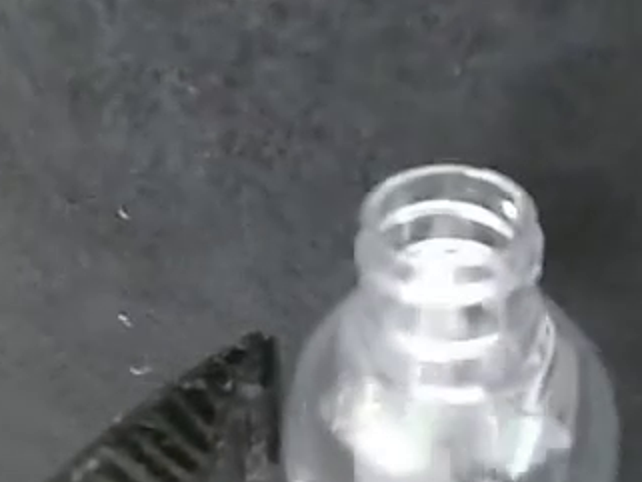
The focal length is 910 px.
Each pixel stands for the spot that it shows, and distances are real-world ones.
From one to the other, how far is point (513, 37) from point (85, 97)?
6.0 centimetres

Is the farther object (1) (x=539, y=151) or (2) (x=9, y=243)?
(2) (x=9, y=243)

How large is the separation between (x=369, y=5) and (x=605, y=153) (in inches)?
1.33

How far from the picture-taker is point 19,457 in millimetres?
190

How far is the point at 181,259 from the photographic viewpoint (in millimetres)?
141

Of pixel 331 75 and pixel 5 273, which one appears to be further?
pixel 5 273

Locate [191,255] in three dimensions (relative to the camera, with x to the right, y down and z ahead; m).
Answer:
(-0.020, 0.002, 0.140)

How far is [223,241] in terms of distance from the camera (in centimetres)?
13.7

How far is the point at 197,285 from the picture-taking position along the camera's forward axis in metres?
0.14

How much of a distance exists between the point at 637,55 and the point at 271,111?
1.82 inches

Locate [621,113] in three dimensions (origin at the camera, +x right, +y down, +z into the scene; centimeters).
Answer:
(3.5, -1.5, 10.7)

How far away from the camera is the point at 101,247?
145 millimetres

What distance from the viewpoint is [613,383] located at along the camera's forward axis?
5.19 inches

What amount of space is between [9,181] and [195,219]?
31 millimetres

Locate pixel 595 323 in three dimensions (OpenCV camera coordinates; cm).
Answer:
(3.8, 1.1, 12.6)

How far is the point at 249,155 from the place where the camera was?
0.412ft

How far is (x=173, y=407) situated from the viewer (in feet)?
0.37

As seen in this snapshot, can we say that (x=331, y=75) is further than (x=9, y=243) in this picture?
No

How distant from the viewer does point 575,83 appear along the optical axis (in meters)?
0.11

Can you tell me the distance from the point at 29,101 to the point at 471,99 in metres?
0.06
